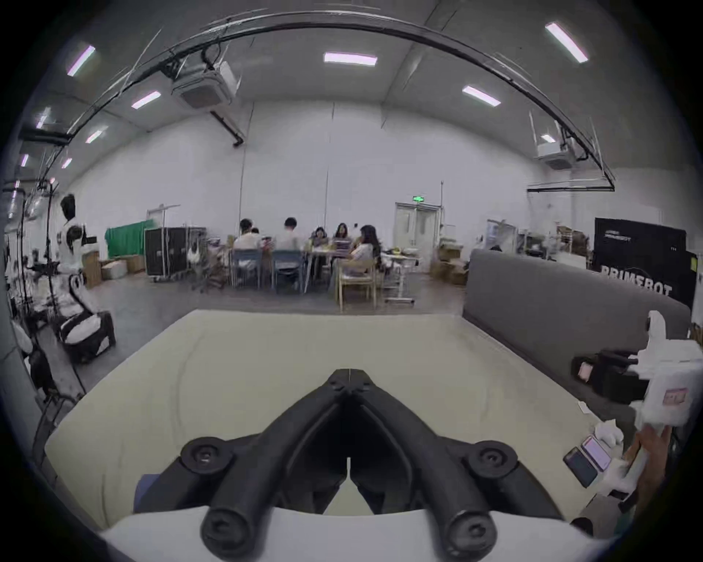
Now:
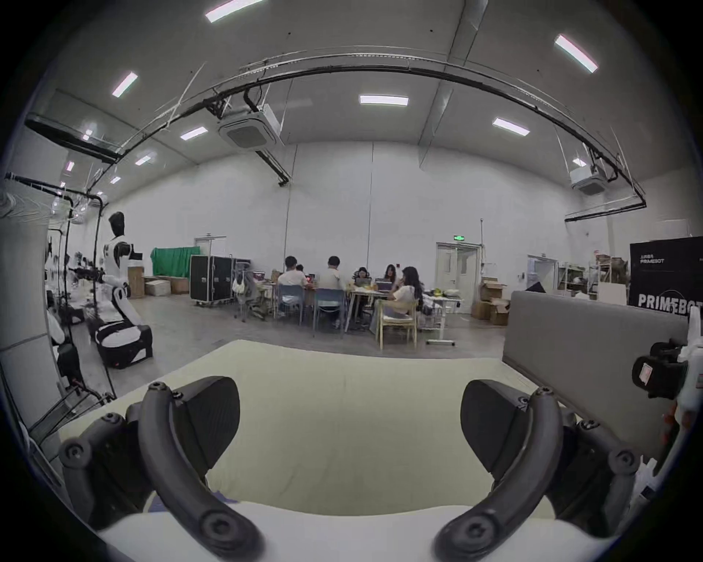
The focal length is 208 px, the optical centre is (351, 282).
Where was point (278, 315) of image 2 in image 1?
[236, 281]
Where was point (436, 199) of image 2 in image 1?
[396, 160]
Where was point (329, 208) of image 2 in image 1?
[286, 168]
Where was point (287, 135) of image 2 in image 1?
[244, 92]
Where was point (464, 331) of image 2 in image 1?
[423, 289]
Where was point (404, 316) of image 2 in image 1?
[363, 275]
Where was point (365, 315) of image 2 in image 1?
[324, 276]
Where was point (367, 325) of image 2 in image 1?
[326, 285]
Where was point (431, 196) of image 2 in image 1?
[392, 156]
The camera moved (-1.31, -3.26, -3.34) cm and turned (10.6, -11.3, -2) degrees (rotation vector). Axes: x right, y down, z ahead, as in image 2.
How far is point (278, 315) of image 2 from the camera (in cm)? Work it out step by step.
Match in image 1: (236, 281)
Lens distortion: too large to triangulate
Depth by eye: about 416.4 cm
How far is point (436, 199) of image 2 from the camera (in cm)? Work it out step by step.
Match in image 1: (396, 160)
Lens distortion: too large to triangulate
Depth by eye: about 590.9 cm
